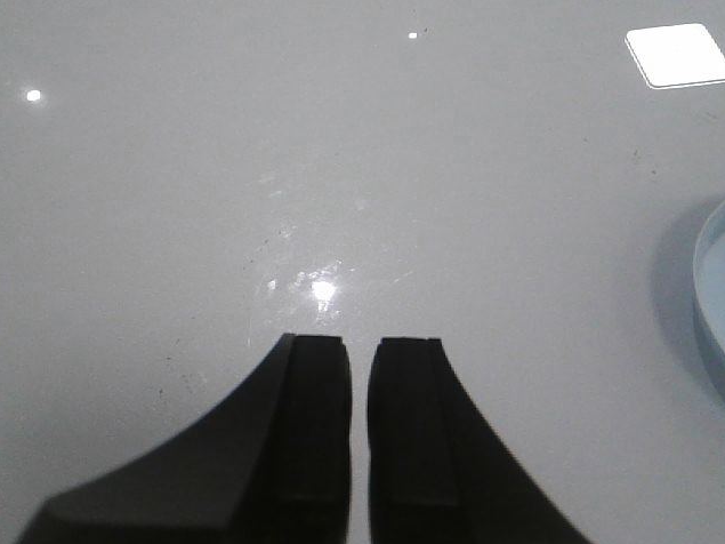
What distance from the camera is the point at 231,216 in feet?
1.303

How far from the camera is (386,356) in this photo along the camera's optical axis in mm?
111

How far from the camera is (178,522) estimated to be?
5.9 cm

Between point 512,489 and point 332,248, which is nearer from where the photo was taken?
point 512,489

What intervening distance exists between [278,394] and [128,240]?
1.108 feet

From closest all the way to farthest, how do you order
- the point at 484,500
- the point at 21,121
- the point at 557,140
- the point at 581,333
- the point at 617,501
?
the point at 484,500 < the point at 617,501 < the point at 581,333 < the point at 557,140 < the point at 21,121

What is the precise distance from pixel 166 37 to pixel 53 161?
159 mm

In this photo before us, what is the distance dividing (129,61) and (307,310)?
0.302 metres

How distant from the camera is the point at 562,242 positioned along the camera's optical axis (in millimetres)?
369

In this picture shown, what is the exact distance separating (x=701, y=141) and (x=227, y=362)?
36.4 centimetres

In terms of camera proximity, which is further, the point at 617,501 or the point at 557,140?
the point at 557,140

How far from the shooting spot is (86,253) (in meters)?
0.388

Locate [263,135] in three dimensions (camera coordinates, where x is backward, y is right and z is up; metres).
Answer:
(-0.435, -0.078, 0.107)

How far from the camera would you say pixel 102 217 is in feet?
1.324

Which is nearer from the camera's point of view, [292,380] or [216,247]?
[292,380]

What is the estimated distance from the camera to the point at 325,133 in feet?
1.420

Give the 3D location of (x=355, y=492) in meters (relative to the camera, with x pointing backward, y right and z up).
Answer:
(-0.302, -0.004, -0.115)

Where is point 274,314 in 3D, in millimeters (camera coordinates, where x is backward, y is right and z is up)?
(-355, -56, -27)

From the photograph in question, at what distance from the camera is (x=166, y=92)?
1.533ft

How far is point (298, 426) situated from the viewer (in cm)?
8.9

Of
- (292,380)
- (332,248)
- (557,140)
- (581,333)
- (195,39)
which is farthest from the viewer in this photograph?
(195,39)

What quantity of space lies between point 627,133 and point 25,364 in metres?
0.437

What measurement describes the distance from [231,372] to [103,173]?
0.655ft
